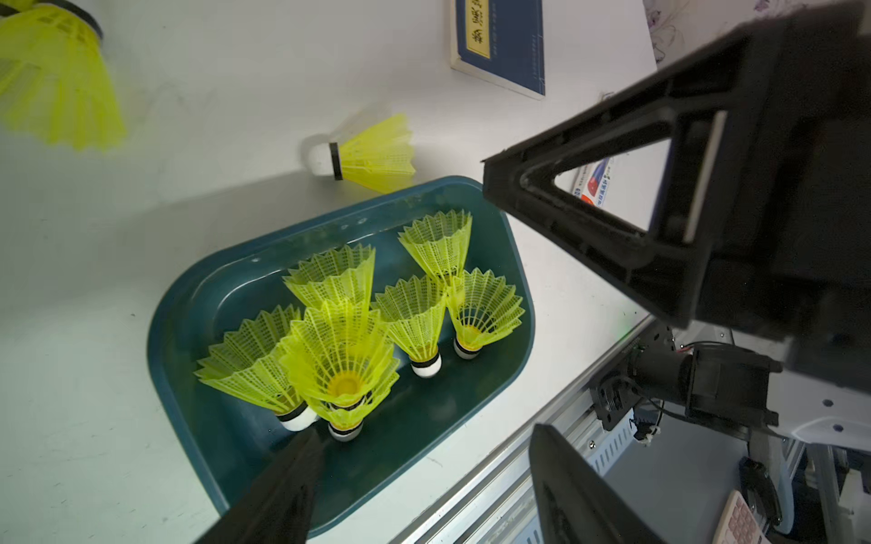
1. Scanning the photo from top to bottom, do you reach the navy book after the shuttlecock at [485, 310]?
no
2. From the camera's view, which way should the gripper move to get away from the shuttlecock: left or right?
left
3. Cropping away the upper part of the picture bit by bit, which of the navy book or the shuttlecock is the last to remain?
the shuttlecock
